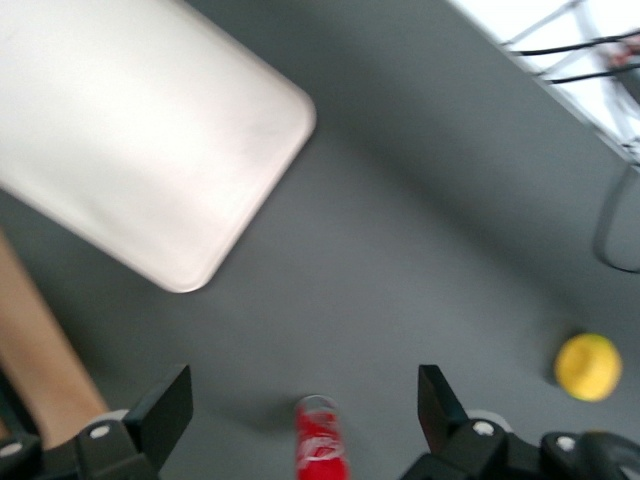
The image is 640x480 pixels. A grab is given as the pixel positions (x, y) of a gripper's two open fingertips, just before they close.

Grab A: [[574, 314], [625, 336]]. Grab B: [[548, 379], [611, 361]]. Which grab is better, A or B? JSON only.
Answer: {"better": "B", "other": "misses"}

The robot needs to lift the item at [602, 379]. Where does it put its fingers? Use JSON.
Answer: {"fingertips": [[556, 386], [608, 338]]}

